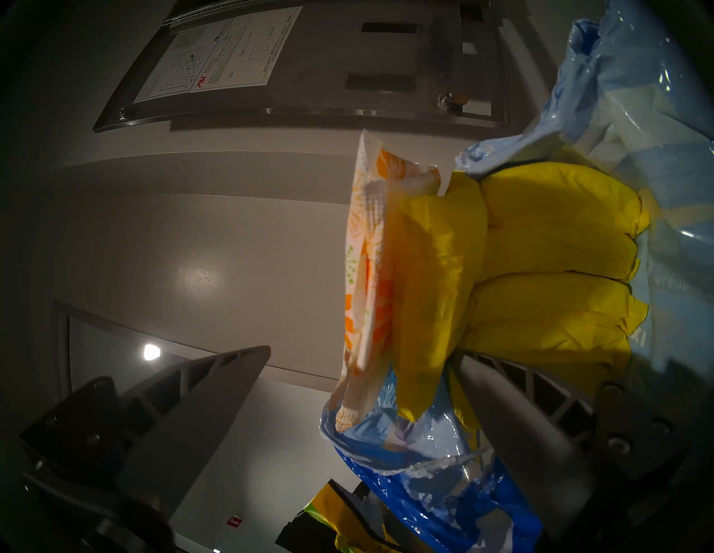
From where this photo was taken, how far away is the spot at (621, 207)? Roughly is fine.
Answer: Roughly 10 cm from the viewpoint.
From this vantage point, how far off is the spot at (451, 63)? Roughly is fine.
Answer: I'd say 32 cm.
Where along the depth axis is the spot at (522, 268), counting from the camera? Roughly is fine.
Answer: Around 11 cm.
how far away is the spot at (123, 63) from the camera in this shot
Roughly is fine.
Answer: Around 46 cm.
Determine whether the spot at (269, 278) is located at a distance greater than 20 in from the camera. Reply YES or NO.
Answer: YES
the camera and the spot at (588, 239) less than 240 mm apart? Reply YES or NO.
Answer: YES
